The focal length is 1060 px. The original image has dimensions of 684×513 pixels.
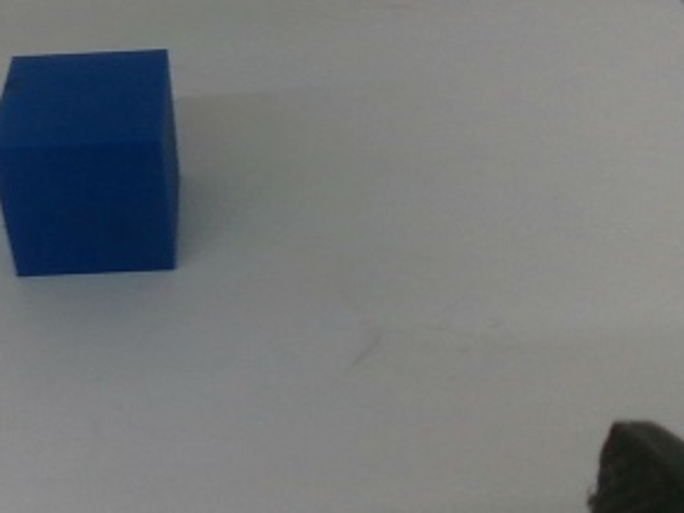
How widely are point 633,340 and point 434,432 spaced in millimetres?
67

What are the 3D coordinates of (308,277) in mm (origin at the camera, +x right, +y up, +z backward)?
(-11, -7, -330)

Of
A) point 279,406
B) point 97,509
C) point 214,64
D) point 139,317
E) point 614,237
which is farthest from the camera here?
point 214,64

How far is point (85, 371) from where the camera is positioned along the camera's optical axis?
29.8cm

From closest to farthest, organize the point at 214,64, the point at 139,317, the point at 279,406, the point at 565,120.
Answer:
the point at 279,406, the point at 139,317, the point at 565,120, the point at 214,64

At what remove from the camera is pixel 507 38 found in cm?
44.1

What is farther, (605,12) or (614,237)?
(605,12)

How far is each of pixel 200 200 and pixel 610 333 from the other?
137 millimetres

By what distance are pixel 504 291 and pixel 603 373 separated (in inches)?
1.53

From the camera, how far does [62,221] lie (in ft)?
1.023

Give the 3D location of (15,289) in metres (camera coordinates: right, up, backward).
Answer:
(-0.102, -0.011, -0.323)

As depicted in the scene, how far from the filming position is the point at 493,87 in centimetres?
41.3

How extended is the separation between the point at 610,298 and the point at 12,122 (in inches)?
7.22

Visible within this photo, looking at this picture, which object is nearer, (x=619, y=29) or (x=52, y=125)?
(x=52, y=125)

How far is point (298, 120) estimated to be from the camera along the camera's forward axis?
39.5 cm

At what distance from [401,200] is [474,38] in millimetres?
112

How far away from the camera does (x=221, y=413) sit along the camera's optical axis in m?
0.288

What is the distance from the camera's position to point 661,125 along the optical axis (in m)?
0.395

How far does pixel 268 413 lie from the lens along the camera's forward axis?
28.8 cm

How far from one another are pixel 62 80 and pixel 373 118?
0.414 ft

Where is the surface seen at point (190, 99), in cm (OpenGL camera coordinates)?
(-5.8, 6.1, -40.5)

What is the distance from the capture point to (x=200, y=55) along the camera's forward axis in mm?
430

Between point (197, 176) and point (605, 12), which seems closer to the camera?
point (197, 176)
